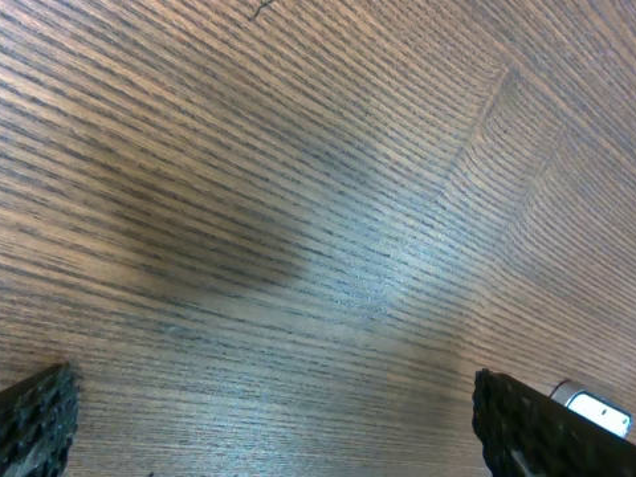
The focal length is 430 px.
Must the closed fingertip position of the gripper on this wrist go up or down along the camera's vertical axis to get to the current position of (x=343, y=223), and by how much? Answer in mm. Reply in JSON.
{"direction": "up", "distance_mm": 38}

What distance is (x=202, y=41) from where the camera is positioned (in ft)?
0.286

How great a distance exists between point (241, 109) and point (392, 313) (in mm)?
80

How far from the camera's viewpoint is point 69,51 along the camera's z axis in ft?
0.249

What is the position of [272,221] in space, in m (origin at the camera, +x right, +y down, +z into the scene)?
(-0.012, -0.004, 0.108)

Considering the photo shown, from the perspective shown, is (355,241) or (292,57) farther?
(355,241)

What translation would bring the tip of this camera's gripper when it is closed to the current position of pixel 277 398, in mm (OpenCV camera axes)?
(-3, 13, 32)

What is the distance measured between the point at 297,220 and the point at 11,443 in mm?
75

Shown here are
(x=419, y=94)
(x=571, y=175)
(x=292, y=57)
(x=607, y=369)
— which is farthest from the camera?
(x=607, y=369)

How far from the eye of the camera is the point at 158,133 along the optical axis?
8.8cm

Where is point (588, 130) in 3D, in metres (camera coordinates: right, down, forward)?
(0.095, -0.038, 0.159)

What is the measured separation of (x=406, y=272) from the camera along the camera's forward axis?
136mm

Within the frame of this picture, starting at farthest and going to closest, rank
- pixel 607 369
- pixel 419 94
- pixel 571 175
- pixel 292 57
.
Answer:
pixel 607 369 > pixel 571 175 > pixel 419 94 > pixel 292 57

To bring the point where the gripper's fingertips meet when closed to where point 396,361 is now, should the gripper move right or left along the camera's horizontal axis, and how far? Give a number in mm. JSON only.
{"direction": "right", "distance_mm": 35}

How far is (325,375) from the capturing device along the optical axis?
13.3 cm

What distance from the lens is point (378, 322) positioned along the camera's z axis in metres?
0.137

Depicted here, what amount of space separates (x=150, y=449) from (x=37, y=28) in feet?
0.334

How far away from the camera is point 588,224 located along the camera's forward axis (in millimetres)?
177

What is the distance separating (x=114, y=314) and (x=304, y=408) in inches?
2.65

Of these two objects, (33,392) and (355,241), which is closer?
(33,392)

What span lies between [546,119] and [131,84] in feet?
0.421

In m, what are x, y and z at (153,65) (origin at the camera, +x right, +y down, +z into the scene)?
(-0.033, -0.035, 0.084)

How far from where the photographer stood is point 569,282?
0.603 feet

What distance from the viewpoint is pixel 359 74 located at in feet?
0.353

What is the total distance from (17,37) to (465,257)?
134 millimetres

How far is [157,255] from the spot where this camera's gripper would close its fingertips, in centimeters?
4.1

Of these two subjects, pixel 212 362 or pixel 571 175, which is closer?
pixel 212 362
